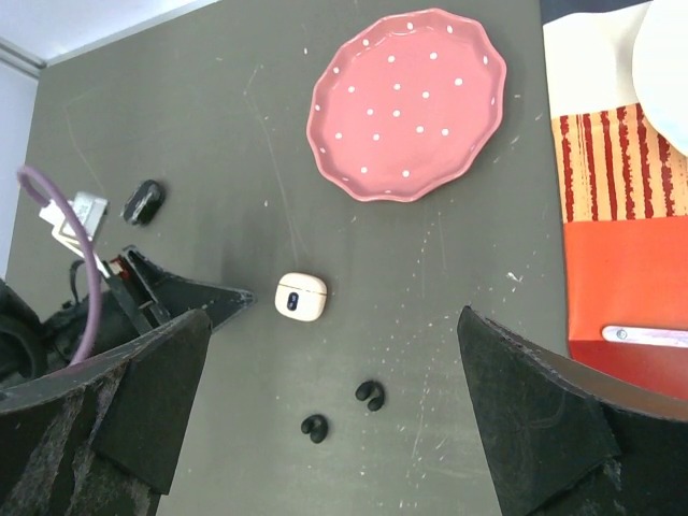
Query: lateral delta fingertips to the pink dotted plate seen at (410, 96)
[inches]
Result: 2.7 inches right
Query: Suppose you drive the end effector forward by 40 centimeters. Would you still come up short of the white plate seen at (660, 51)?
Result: nope
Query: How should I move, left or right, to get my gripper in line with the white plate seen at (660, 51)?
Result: right
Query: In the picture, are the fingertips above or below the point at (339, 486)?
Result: above
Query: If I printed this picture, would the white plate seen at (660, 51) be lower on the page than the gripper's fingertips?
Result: nope
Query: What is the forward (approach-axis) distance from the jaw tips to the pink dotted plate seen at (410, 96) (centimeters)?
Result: 30.9 centimeters
